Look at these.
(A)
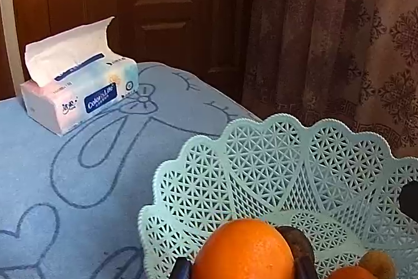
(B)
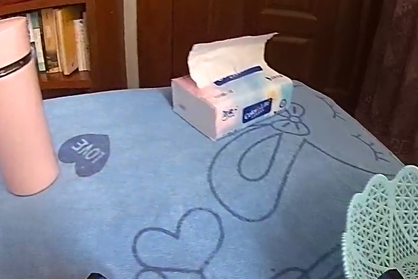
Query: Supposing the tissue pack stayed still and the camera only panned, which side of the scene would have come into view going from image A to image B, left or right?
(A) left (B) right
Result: A
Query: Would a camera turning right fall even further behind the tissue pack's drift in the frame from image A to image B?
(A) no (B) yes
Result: A
